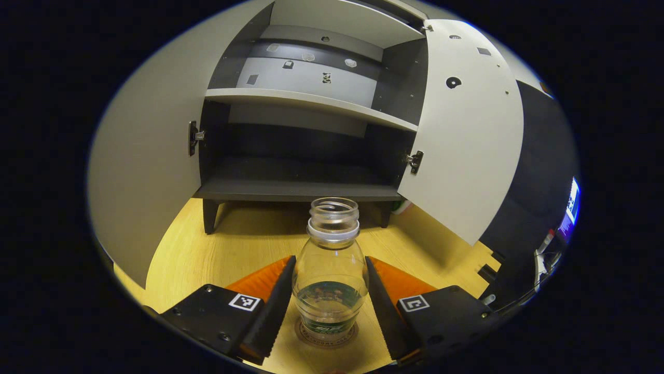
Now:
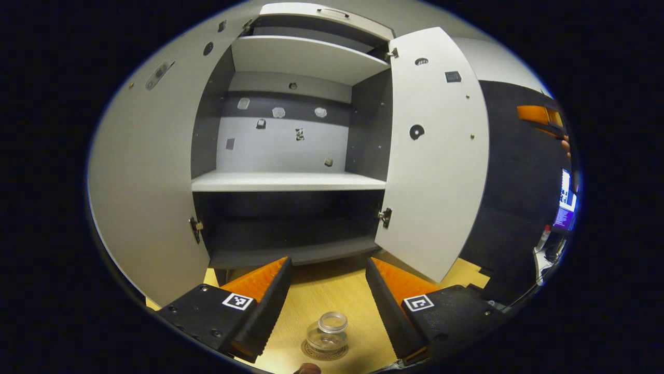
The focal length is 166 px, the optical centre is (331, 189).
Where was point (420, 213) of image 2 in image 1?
[455, 159]
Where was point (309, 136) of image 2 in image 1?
[336, 81]
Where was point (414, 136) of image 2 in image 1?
[450, 85]
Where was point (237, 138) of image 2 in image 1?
[260, 75]
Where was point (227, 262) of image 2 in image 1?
[221, 190]
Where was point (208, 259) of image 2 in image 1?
[199, 185]
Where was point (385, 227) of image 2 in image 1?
[413, 173]
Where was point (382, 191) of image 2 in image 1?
[412, 134]
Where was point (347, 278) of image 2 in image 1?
[360, 233]
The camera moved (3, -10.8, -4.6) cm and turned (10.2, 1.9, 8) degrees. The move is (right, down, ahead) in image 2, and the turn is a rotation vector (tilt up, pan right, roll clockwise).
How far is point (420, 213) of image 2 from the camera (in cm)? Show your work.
In image 1: (455, 159)
Lens distortion: too large to triangulate
Estimated depth ≈ 30.8 cm
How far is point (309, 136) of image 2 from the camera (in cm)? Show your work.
In image 1: (336, 81)
Lens distortion: too large to triangulate
Estimated depth ≈ 57.0 cm
